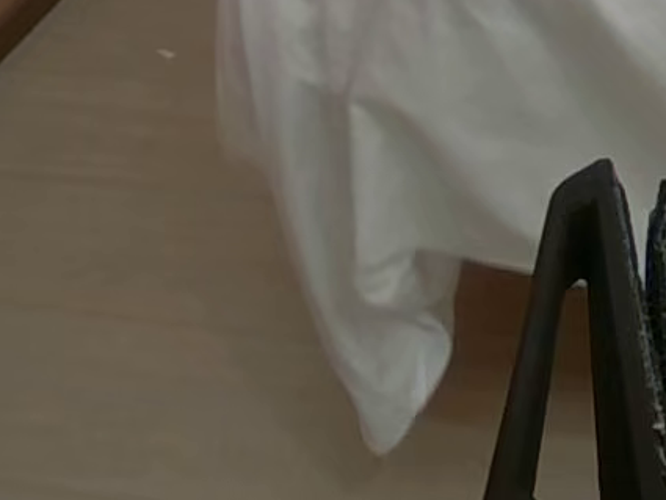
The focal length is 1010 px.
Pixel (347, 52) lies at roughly 56.3 cm from the camera.
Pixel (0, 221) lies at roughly 120.3 cm from the camera.
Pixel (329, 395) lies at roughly 95.1 cm from the camera.
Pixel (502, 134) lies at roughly 52.4 cm from the camera.
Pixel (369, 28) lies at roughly 52.4 cm from the camera.
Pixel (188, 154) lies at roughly 124.8 cm from the camera.
